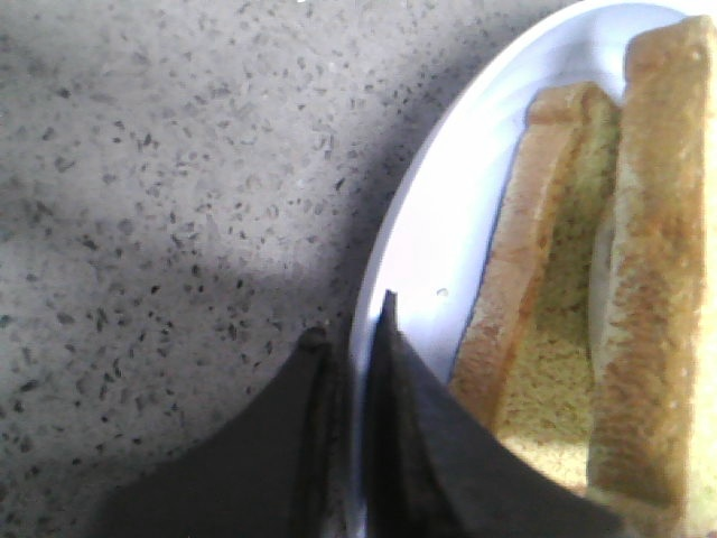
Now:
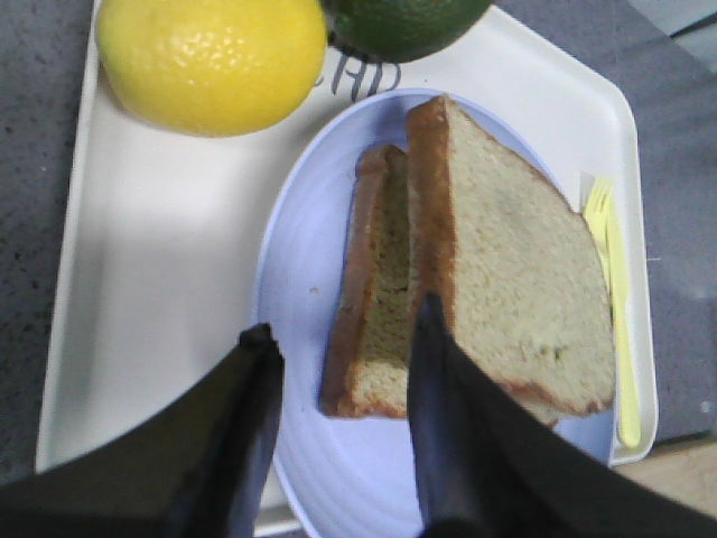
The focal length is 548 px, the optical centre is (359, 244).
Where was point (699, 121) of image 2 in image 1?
out of view
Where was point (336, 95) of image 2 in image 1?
out of view
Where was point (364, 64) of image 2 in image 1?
out of view
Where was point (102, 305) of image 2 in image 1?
out of view
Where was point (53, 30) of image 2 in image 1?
out of view
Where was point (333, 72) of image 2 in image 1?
out of view
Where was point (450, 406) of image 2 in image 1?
on the gripper
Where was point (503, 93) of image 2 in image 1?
out of view
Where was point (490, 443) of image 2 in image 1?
on the gripper
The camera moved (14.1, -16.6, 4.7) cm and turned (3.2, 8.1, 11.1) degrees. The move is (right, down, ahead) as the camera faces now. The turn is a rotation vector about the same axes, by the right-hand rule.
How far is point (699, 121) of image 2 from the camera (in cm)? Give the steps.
Match in image 1: out of view, so can't triangulate
Depth ≈ 56.4 cm
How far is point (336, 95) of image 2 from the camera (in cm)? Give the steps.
Match in image 1: out of view, so can't triangulate
Depth ≈ 26.4 cm
